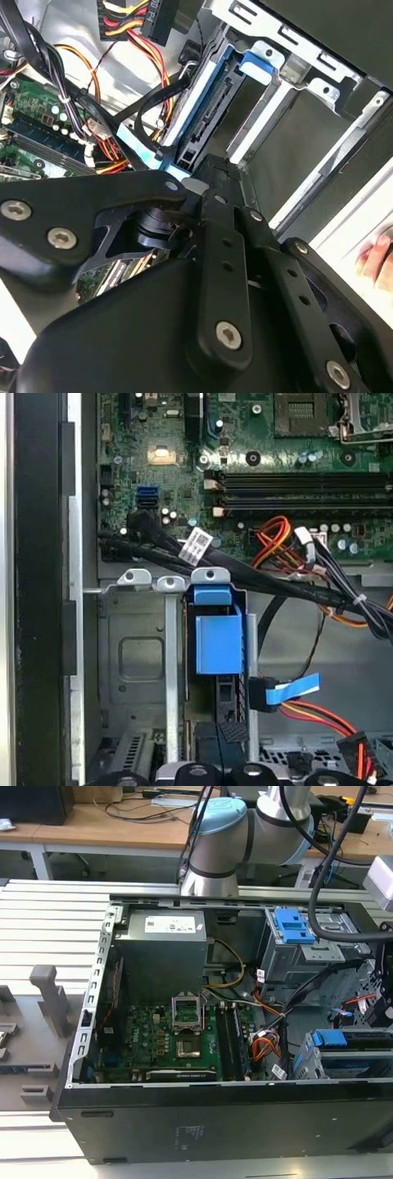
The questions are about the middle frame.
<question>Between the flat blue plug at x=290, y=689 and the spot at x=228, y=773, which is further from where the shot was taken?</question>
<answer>flat blue plug at x=290, y=689</answer>
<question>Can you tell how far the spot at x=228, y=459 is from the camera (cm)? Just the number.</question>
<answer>33.6</answer>
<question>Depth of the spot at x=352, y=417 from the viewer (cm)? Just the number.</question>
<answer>33.2</answer>
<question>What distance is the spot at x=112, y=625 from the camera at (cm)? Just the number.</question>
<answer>34.8</answer>
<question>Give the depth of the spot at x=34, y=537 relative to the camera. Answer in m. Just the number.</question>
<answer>0.177</answer>
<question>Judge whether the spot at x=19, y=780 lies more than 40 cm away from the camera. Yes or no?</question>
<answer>No</answer>
